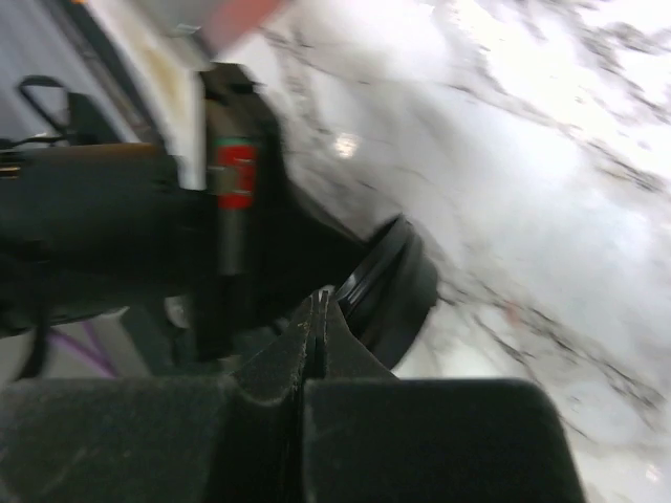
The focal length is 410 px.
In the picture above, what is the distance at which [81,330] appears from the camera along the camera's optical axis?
1.204 ft

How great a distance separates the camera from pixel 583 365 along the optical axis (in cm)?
19.2

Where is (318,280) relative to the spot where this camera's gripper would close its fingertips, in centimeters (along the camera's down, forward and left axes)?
(-0.7, 4.9, 0.4)

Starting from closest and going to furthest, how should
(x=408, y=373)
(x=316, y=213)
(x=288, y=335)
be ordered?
1. (x=288, y=335)
2. (x=316, y=213)
3. (x=408, y=373)

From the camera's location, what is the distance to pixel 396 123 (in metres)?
0.216

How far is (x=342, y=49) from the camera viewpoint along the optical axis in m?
0.223

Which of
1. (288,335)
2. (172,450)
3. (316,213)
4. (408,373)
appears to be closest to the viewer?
(172,450)

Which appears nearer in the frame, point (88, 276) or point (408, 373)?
point (88, 276)

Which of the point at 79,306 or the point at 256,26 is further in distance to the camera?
the point at 256,26

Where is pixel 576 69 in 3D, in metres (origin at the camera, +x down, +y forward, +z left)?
(-0.080, 0.177, -0.103)

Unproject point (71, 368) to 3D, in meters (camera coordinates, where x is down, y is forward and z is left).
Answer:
(0.106, 0.375, 0.246)

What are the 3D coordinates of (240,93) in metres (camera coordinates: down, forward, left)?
(-0.053, 0.137, 0.033)

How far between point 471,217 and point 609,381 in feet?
0.325

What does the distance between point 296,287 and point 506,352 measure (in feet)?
0.366

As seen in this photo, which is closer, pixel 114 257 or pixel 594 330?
pixel 114 257

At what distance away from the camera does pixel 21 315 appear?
121mm

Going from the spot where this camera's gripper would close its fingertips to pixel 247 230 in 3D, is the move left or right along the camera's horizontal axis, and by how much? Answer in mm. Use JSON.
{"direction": "left", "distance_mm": 22}

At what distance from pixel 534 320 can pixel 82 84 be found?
36.8cm

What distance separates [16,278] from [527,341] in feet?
0.679

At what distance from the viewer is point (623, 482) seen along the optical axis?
0.192 metres

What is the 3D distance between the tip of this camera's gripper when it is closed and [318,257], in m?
0.042

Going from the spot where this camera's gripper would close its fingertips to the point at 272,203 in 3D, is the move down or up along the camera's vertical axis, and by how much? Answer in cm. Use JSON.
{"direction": "up", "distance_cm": 3.8}

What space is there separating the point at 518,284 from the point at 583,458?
9.0 centimetres

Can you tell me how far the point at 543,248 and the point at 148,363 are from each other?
301 mm

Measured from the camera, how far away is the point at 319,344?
10.0cm

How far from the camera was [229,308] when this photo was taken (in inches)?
5.99

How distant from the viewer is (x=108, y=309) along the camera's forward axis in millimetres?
138
